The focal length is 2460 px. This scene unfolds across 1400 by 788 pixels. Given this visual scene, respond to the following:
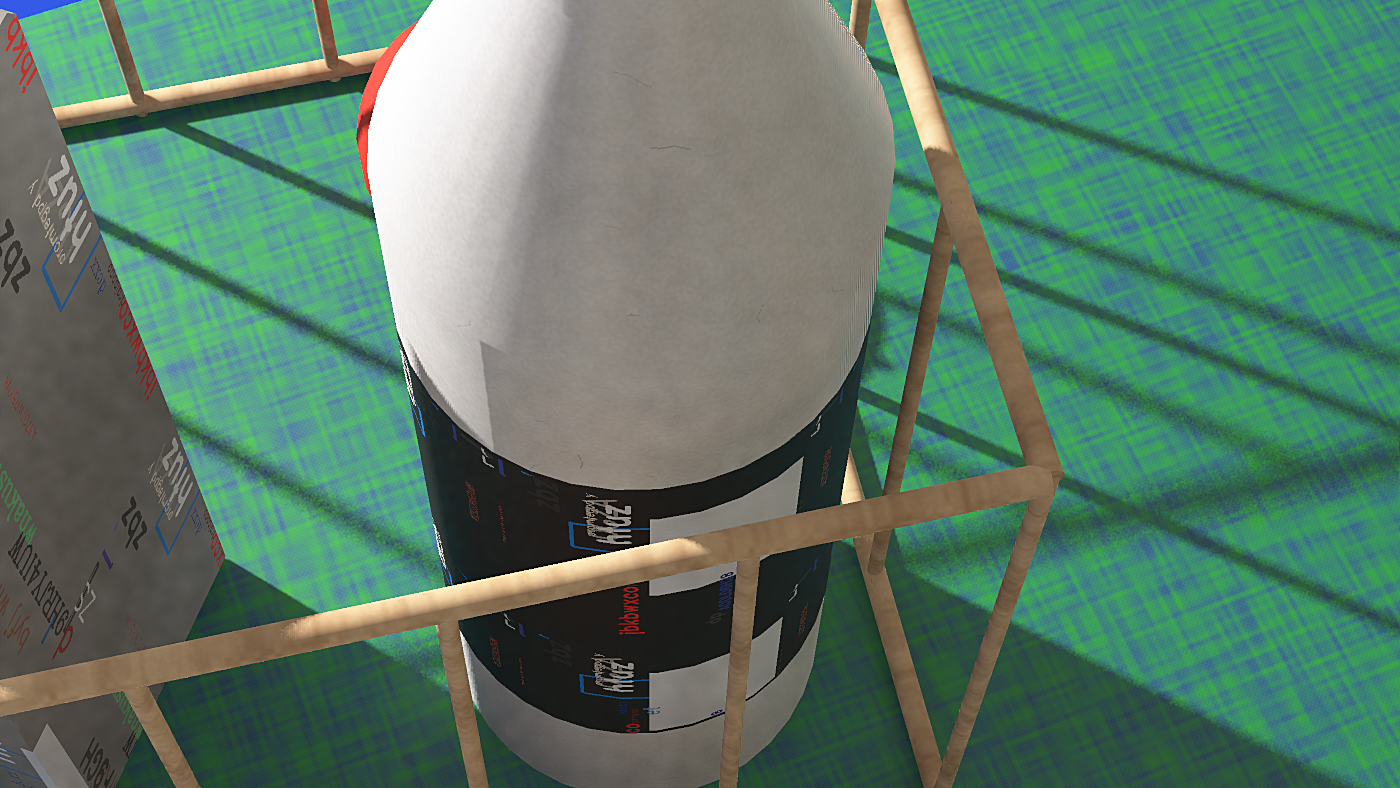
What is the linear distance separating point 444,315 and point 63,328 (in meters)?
0.092

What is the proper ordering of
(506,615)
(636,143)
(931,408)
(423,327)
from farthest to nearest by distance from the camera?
(931,408), (506,615), (423,327), (636,143)

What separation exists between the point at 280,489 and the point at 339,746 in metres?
0.060

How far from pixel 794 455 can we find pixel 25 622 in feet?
0.466

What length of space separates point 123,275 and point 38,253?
0.573 ft

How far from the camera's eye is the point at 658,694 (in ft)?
1.472

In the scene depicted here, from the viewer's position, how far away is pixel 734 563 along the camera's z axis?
40.4cm

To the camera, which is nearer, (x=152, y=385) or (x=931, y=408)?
(x=152, y=385)

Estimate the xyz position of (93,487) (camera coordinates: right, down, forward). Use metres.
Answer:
(-0.108, 0.017, 0.437)

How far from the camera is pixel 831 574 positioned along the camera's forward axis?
52.6 centimetres

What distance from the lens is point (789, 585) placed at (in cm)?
43.2

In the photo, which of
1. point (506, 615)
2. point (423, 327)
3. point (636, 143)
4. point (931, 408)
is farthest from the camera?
point (931, 408)

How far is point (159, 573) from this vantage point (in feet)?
1.595

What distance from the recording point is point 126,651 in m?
0.482

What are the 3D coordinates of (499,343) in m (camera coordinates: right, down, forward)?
(-0.028, -0.007, 0.338)

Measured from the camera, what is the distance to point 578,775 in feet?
1.626

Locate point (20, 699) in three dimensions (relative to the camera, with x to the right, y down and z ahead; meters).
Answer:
(-0.095, 0.043, 0.344)

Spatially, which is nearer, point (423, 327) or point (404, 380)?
point (423, 327)

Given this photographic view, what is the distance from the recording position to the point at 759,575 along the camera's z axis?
1.363 ft

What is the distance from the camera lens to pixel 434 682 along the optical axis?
51.3 cm

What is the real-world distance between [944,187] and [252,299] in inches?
8.63

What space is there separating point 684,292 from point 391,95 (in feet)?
0.174

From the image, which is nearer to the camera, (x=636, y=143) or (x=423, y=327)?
(x=636, y=143)
